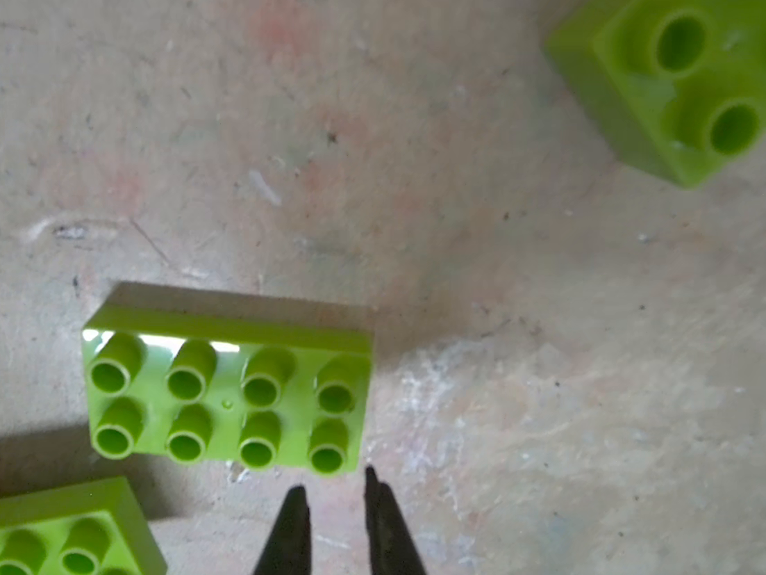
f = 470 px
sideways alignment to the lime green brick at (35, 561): Left by 7.1 cm.
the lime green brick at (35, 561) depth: 11.0 cm.
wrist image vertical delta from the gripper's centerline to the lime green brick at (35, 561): Down by 2.3 cm.
